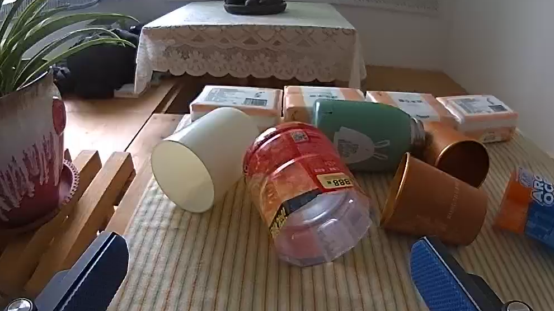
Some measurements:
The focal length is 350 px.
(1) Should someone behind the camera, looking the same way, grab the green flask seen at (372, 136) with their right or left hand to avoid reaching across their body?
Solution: Right
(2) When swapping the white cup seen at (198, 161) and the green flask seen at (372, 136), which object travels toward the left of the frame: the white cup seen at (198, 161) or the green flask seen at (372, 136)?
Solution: The green flask
